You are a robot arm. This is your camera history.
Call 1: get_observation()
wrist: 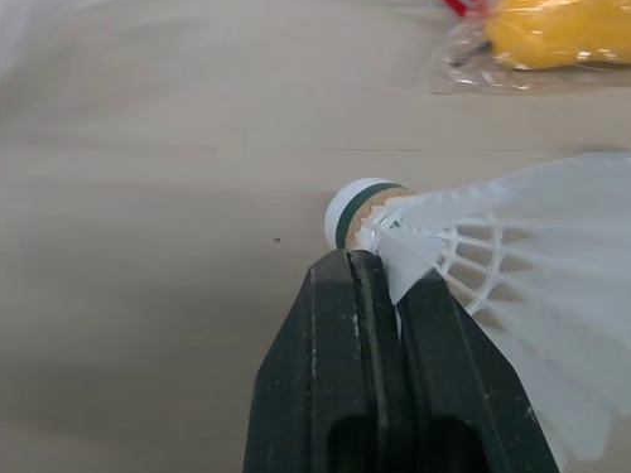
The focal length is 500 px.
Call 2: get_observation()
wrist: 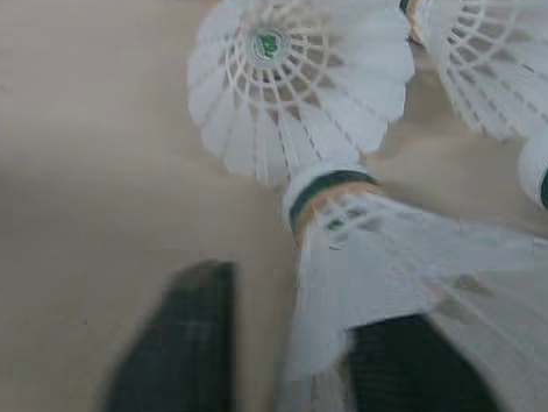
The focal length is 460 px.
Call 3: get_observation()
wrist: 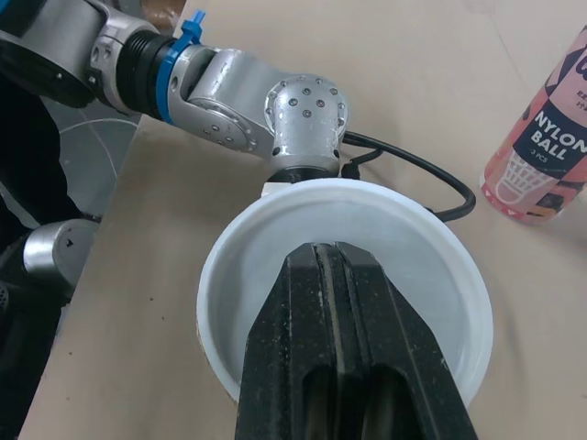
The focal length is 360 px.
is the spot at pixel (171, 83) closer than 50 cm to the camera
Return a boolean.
true
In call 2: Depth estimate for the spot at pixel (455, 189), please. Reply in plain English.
The spot at pixel (455, 189) sits 14.2 cm from the camera.
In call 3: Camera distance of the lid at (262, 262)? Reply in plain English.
The range from the camera to the lid at (262, 262) is 9.4 cm.
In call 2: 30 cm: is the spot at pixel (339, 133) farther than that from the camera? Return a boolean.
false
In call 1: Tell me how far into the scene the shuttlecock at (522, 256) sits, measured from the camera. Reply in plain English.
The photo places the shuttlecock at (522, 256) at a depth of 10.7 cm.
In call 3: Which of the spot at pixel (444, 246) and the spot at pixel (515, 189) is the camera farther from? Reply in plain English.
Comparing the spot at pixel (444, 246) with the spot at pixel (515, 189), the object at greater depth is the spot at pixel (515, 189).
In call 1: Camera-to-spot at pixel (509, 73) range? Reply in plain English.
The camera's distance to the spot at pixel (509, 73) comes out to 18.6 cm.
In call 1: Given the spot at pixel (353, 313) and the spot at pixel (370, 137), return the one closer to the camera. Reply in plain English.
Looking at the spot at pixel (353, 313) and the spot at pixel (370, 137), what sits nearer the lens is the spot at pixel (353, 313).
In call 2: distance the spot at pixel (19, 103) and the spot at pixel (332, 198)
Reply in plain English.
The direct distance between the spot at pixel (19, 103) and the spot at pixel (332, 198) works out to 15.9 cm.
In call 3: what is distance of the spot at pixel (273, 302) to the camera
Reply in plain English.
The spot at pixel (273, 302) has a depth from the camera of 7.4 cm.
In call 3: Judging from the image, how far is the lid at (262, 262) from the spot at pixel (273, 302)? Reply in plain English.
The Euclidean distance from the lid at (262, 262) to the spot at pixel (273, 302) measures 2.1 cm.
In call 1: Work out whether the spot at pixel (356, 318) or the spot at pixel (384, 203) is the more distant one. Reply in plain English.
Between the spot at pixel (356, 318) and the spot at pixel (384, 203), the more distant from the lens is the spot at pixel (384, 203).
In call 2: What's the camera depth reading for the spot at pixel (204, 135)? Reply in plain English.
Measured from the camera, the spot at pixel (204, 135) is 14.7 cm away.
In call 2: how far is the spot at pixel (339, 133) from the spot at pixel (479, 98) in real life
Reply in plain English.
Measured point to point, the spot at pixel (479, 98) and the spot at pixel (339, 133) are 4.7 cm apart.
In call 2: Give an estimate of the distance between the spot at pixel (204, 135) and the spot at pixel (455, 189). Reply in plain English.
Measured in 3D, the distance from the spot at pixel (204, 135) to the spot at pixel (455, 189) is 7.9 cm.
